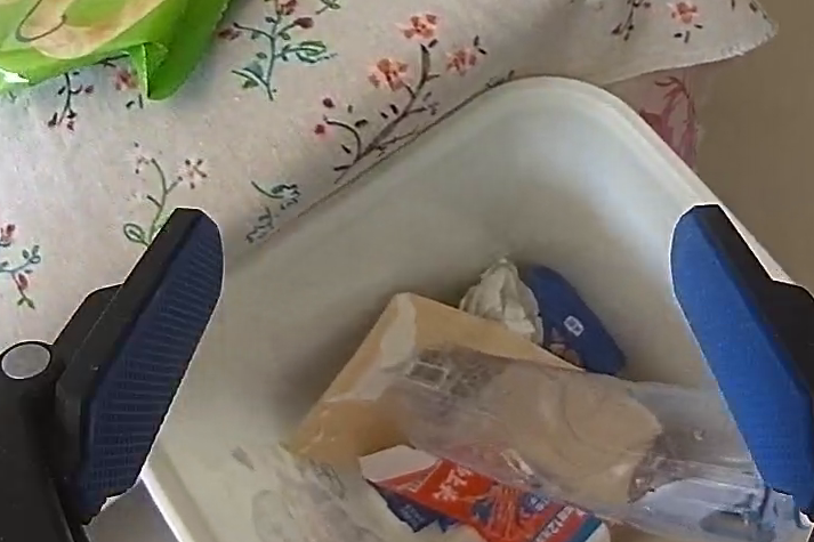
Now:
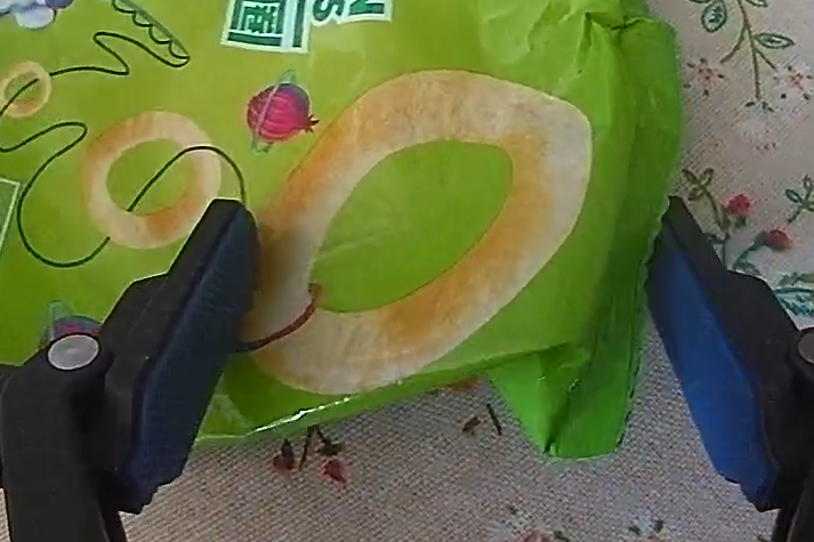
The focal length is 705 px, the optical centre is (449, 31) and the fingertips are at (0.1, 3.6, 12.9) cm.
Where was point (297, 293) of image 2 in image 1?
[57, 18]
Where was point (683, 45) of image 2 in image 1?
out of view
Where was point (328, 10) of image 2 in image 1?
out of view
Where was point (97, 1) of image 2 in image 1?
out of view
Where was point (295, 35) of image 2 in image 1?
out of view
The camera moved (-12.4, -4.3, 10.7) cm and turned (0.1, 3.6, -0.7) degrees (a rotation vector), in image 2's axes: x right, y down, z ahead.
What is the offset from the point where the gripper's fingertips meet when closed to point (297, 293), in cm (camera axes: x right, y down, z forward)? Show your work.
Match in image 1: (57, 18)
Lens distortion: too large to triangulate
Depth ≈ 10.1 cm
Right of the camera ≈ -2.3 cm
Down from the camera ≈ 4.0 cm
From the fingertips = (right, down, depth) − fingertips = (-2.3, 4.0, 10.1) − (0.1, 3.6, 12.9) = (-2.4, 0.4, -2.8) cm
Between the fingers? maybe
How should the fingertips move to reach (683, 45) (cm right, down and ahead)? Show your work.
Match in image 1: out of view, so can't triangulate
Depth ≈ 14.3 cm
Right of the camera ≈ 4.9 cm
Down from the camera ≈ 0.3 cm
From the fingertips = (right, down, depth) − fingertips = (4.9, 0.3, 14.3) − (0.1, 3.6, 12.9) = (4.8, -3.3, 1.4) cm
Between the fingers? no
